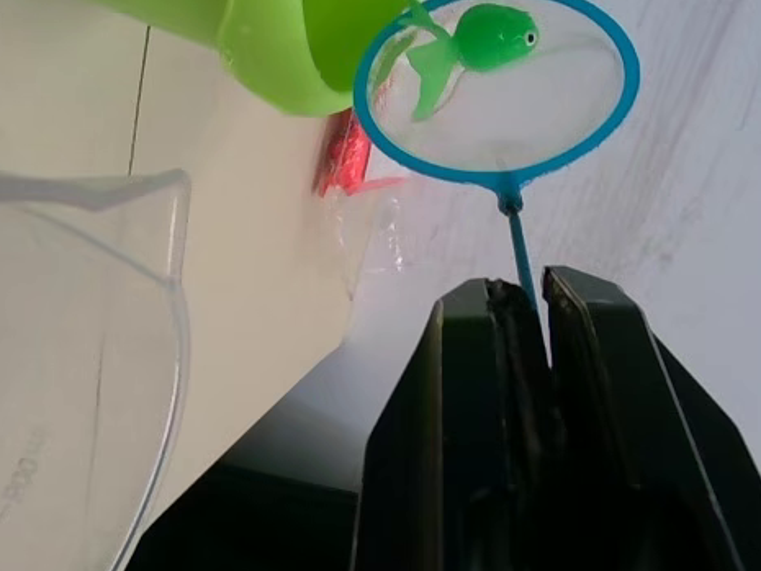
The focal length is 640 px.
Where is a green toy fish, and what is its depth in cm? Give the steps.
Location: (477, 41)
Edges: (410, 60), (532, 48)
Apparent size = √((532 - 410)² + (60 - 48)²) = 123 px
True size ≈ 3.5 cm
Distance from the camera = focal length · true size / apparent size = 640 · 3.5 / 123 = 18.2 cm
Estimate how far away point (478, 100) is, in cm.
17.7
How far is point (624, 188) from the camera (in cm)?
62.3
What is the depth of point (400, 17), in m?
0.184
